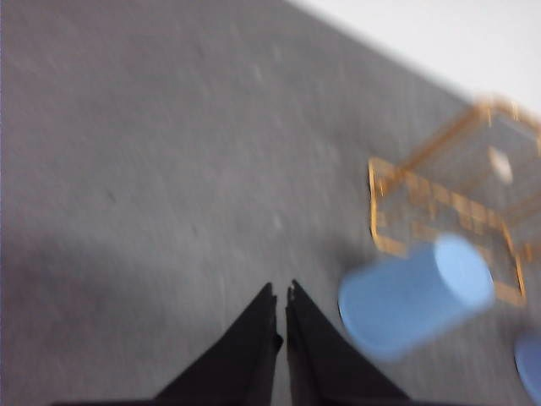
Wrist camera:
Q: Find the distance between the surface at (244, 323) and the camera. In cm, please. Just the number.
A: 9.6
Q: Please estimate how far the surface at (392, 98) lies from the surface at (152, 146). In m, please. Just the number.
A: 0.431
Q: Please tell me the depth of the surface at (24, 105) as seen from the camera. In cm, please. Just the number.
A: 32.9
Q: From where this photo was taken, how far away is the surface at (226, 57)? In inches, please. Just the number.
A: 19.6
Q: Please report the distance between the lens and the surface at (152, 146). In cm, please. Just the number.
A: 36.5
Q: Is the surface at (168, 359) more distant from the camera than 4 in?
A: Yes
